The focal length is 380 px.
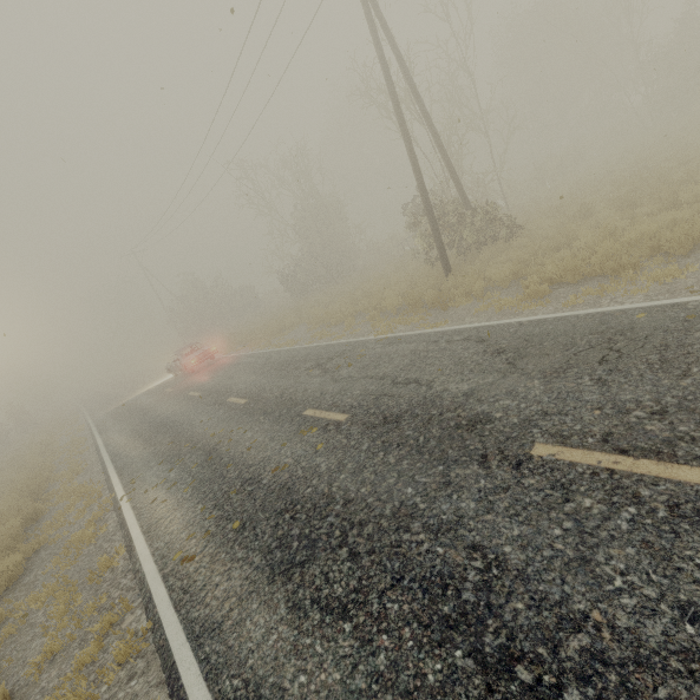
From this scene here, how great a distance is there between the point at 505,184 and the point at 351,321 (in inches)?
657

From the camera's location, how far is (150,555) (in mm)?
6003

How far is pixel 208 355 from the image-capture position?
2077cm

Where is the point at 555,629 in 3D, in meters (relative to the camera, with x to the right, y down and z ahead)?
(1.37, 1.87, 2.50)

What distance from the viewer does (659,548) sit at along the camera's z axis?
2.62 m

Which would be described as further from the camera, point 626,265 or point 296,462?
point 626,265

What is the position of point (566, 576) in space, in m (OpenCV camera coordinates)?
(1.59, 1.66, 2.75)

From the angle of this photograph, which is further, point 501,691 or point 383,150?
point 383,150

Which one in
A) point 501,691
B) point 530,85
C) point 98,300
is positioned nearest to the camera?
point 501,691

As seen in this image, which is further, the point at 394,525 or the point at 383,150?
the point at 383,150

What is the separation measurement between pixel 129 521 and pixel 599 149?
33129mm

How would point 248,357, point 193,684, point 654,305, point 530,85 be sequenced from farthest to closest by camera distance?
point 530,85, point 248,357, point 654,305, point 193,684

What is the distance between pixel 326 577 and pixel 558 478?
249 centimetres

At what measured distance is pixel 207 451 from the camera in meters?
8.76

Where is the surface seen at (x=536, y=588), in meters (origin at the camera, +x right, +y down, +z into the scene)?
(1.38, 1.77, 2.78)

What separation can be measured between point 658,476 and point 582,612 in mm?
1344

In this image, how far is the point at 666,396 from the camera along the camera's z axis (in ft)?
12.5

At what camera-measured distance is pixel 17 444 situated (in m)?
30.3

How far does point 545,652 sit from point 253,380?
11388 mm

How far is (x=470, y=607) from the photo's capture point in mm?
2898

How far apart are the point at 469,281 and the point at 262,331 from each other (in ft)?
48.8

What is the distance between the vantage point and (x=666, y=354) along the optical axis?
4.41m
